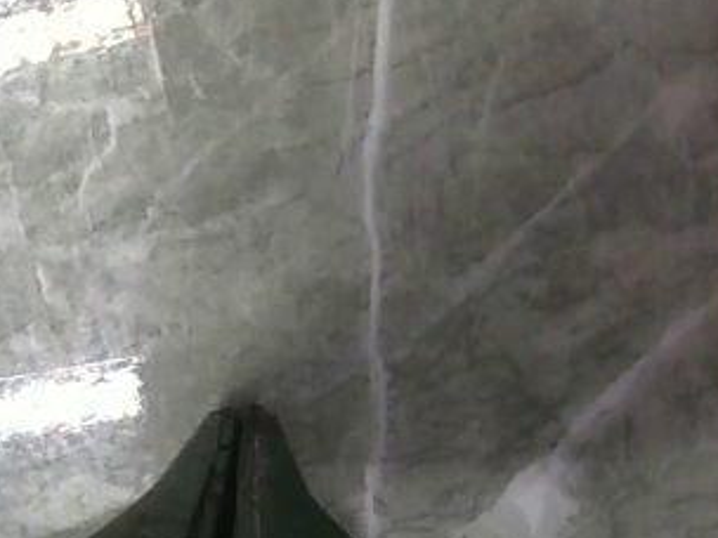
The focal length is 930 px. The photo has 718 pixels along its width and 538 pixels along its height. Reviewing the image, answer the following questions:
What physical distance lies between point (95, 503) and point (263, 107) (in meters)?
0.072

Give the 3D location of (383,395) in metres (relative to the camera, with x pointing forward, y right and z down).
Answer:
(0.147, 0.004, 0.020)

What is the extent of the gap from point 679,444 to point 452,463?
36 mm

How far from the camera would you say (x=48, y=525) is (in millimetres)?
153

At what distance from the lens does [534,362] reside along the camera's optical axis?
0.147 meters

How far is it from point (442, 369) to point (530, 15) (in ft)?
0.176

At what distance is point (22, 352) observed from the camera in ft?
0.467

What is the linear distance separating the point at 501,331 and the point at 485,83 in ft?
0.123

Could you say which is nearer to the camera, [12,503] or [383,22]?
[383,22]

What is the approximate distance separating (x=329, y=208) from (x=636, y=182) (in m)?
0.044

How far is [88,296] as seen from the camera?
140mm

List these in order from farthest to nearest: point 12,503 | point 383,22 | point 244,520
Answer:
1. point 12,503
2. point 383,22
3. point 244,520

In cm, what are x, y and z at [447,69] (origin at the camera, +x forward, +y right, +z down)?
(13.2, 1.2, -2.7)

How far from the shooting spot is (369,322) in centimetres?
14.3

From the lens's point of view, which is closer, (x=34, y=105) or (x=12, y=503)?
(x=34, y=105)

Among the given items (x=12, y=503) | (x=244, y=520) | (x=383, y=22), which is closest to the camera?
(x=244, y=520)

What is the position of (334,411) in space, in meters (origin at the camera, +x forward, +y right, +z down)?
(0.148, -0.004, 0.023)

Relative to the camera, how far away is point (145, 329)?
14.2 centimetres

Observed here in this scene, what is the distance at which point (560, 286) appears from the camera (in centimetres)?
14.3

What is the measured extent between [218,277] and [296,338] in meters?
0.015

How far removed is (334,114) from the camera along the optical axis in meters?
0.133

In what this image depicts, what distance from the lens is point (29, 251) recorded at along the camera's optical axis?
137mm

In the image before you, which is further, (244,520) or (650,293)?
(650,293)
